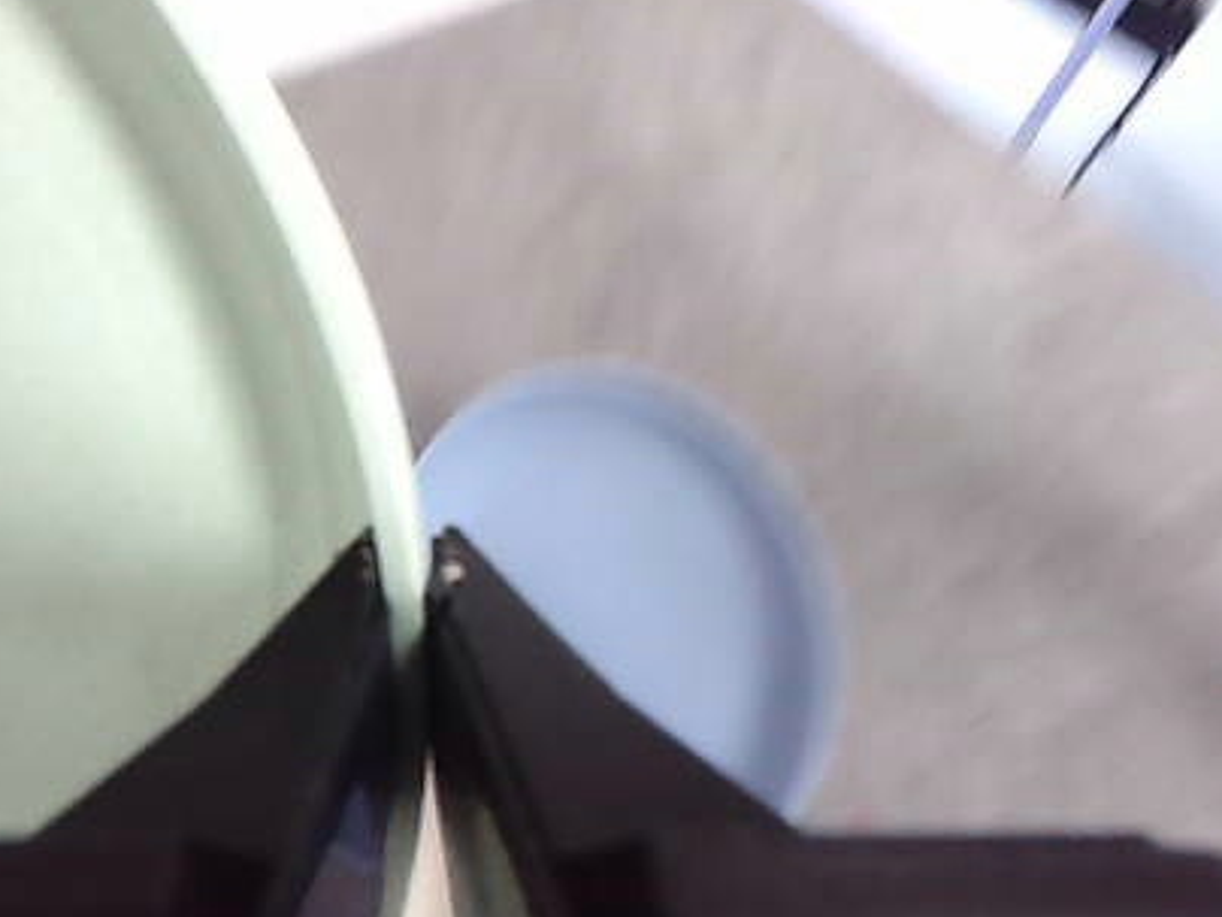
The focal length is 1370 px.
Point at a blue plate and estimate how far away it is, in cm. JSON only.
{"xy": [591, 476], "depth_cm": 55.4}
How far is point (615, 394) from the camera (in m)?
0.538
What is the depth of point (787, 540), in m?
0.532
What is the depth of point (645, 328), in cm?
80.4
